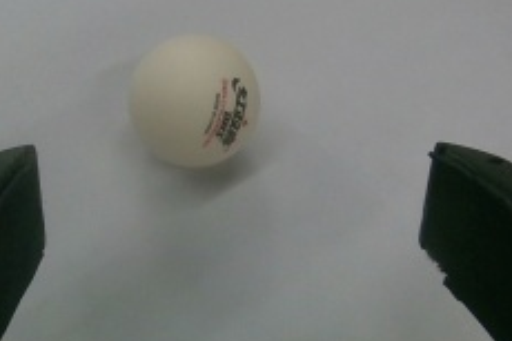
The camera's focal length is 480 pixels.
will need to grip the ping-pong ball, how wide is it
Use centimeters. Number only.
3.7
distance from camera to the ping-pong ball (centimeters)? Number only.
13.1
